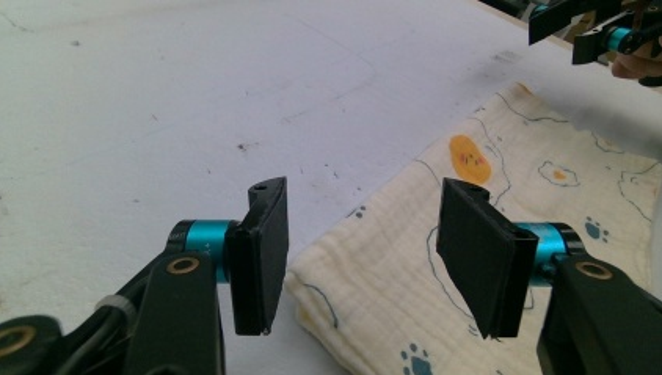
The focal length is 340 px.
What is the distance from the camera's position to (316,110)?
0.815 feet

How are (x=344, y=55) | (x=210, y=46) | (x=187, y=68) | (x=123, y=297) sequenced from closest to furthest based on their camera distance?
(x=123, y=297) → (x=187, y=68) → (x=210, y=46) → (x=344, y=55)

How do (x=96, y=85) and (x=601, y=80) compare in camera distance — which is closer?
(x=96, y=85)

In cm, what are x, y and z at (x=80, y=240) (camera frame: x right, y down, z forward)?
(-10.9, 2.3, 14.7)

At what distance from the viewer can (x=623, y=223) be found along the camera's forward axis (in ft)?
0.77

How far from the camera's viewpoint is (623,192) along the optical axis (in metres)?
0.26

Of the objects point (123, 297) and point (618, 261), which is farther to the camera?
point (618, 261)

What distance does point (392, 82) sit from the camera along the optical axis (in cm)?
30.0

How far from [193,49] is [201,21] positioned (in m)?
0.05

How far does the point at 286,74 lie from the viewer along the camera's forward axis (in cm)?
27.3

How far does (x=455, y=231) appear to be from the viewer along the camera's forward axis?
3.63 inches

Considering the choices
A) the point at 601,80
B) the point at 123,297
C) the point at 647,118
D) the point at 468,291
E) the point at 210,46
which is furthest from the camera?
the point at 601,80

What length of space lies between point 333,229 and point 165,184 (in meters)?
0.09

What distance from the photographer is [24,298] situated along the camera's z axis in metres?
0.13

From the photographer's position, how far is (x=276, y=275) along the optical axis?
3.34 inches

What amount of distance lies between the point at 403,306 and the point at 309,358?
50mm

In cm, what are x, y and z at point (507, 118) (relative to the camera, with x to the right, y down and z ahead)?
(14.8, -5.8, 28.5)

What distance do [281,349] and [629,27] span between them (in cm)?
32.4

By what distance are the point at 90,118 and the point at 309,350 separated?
18.0 cm

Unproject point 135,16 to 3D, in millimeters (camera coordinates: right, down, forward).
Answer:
(-165, -145, 287)

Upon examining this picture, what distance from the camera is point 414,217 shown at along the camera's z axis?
0.637ft

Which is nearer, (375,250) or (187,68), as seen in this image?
(375,250)

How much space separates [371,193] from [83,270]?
0.14 m
